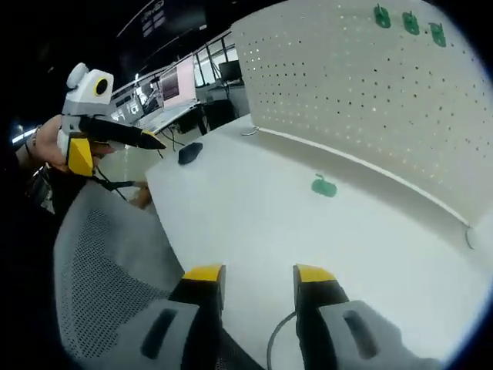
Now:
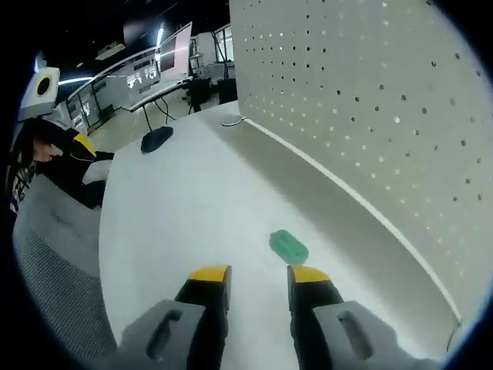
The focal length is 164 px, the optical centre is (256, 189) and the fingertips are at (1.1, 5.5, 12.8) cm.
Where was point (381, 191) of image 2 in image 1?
[383, 156]
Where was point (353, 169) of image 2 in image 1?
[356, 145]
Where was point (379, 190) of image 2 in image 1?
[381, 156]
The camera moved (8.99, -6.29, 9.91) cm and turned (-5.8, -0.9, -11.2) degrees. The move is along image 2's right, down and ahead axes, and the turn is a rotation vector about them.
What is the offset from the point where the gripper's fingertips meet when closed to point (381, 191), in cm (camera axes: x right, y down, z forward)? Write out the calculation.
In image 1: (383, 156)
Lens distortion: too large to triangulate
Estimated depth ~ 15.9 cm
Right of the camera ~ 15.5 cm
Down from the camera ~ 0.3 cm
From the fingertips = (right, down, depth) - fingertips = (15.5, 0.3, 15.9) - (1.1, 5.5, 12.8) = (14.4, -5.2, 3.1) cm
If I closed now, would that point be between the fingertips? no
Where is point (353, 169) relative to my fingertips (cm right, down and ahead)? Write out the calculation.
In image 1: (356, 145)
Lens distortion: too large to triangulate
Estimated depth ~ 18.7 cm
Right of the camera ~ 12.9 cm
Down from the camera ~ -2.7 cm
From the fingertips = (right, down, depth) - fingertips = (12.9, -2.7, 18.7) - (1.1, 5.5, 12.8) = (11.8, -8.2, 5.9) cm
If I closed now, would that point be between the fingertips? no
